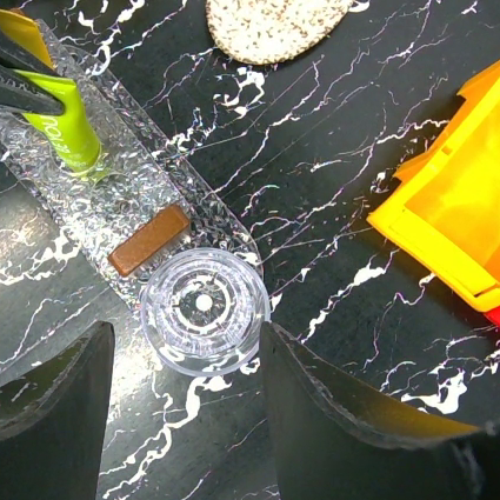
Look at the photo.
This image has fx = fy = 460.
Lining my fingers up with the yellow bin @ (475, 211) takes a sideways move of 24.3 centimeters right.
The approach-axis offset between the TCP and the yellow bin is 21.0 centimeters.
